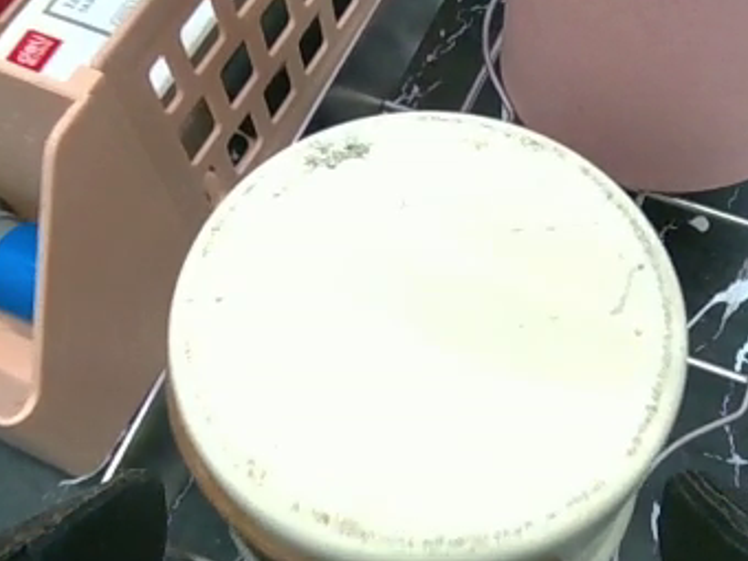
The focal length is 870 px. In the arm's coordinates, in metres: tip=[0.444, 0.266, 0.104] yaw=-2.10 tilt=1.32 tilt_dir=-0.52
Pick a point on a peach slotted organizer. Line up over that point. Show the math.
Peach slotted organizer: at (117, 155)
Spot straight below the gripper: (412, 486)
Error right in the image ≈ -0.068 m
Error up in the image ≈ 0.082 m
Image right, in the arm's axes = (cos(yaw), sin(yaw)) = (cos(-2.10), sin(-2.10)) = (-0.505, -0.863)
Image up, in the arm's axes = (-sin(yaw), cos(yaw)) = (0.863, -0.505)
Move = error right × image right + error up × image up = -0.068 × (-0.505, -0.863) + 0.082 × (0.863, -0.505) = (0.105, 0.017) m
Goal = tip + move = (0.444, 0.266) + (0.105, 0.017) = (0.549, 0.283) m
Length of the move = √(0.105² + 0.017²) = 0.106 m
Lined up before the move (within 0.02 m)? 0.106 ≥ 0.02, so no
